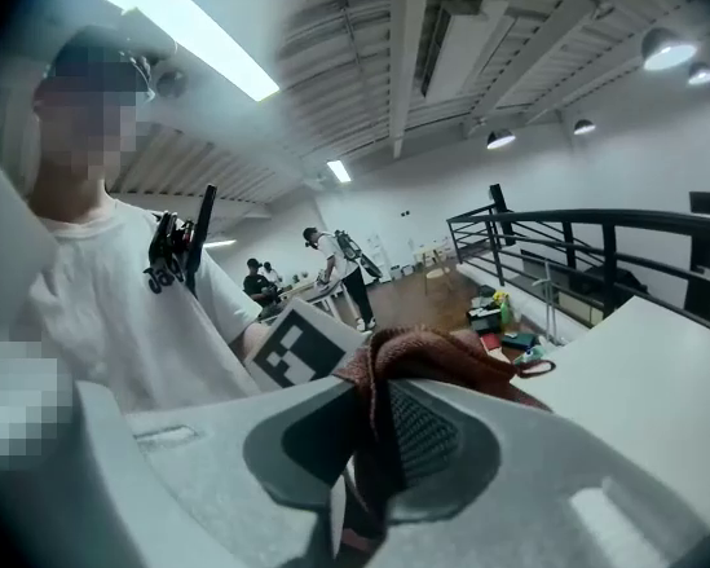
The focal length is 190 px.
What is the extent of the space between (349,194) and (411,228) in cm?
167.0

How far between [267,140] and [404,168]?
302.2cm

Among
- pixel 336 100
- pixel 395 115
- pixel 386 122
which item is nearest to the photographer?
pixel 336 100

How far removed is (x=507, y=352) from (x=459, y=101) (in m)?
4.062

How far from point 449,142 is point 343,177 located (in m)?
2.687

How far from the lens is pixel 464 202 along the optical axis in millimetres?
3885

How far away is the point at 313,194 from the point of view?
4.398m

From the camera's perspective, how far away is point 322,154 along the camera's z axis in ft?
10.651

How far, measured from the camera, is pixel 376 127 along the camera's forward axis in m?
2.887

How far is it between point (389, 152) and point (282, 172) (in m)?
2.568

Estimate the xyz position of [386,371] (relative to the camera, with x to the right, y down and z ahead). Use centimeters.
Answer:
(1.6, 4.8, 10.1)

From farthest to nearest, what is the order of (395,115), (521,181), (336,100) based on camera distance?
(521,181), (395,115), (336,100)

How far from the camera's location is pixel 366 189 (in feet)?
13.958

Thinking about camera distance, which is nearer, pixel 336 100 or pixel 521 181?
pixel 336 100

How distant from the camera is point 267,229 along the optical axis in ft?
15.650

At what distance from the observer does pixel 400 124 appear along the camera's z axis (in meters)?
2.508

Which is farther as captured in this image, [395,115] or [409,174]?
[409,174]

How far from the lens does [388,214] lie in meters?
4.346

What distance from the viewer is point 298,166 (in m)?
2.917

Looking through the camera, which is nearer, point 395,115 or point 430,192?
point 395,115

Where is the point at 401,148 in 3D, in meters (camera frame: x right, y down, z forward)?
(0.998, -3.091, 3.788)

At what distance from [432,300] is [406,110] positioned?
110.96 inches

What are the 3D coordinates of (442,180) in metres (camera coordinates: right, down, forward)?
(1.973, -2.378, 3.849)
